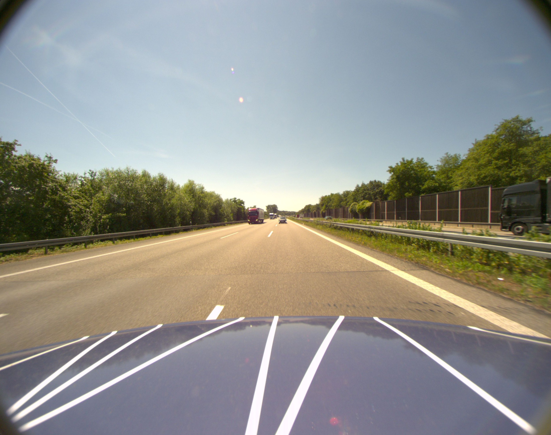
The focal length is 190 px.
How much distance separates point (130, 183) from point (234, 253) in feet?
58.9

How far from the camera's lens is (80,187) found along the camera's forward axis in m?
18.2

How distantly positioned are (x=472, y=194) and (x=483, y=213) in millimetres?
3048

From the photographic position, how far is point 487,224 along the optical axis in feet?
72.4

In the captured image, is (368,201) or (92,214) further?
(368,201)

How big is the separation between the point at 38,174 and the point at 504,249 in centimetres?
2273

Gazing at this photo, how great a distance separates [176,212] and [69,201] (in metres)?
12.9

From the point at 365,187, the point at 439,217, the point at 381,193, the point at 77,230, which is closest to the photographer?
the point at 77,230

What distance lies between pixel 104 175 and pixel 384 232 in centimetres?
2766

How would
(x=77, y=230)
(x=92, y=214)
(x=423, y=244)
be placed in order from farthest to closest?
(x=92, y=214)
(x=77, y=230)
(x=423, y=244)

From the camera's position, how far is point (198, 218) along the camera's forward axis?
32.8 m

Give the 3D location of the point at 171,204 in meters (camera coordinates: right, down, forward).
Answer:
(-13.93, -1.98, 25.59)

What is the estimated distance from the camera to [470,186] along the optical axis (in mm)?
30585

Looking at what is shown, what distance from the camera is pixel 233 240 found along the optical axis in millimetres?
14086

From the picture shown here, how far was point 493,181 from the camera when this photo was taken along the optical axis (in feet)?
94.6

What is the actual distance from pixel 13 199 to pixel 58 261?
1121cm

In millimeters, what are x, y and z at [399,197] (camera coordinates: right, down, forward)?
(25821, -4788, 40797)

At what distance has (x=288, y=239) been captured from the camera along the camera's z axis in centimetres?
1396

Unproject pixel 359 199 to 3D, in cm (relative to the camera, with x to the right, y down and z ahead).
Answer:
(2972, -713, 6904)

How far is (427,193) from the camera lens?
3545 centimetres

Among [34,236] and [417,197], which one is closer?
[34,236]

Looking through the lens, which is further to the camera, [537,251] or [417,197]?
[417,197]

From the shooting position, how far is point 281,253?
8.89 m
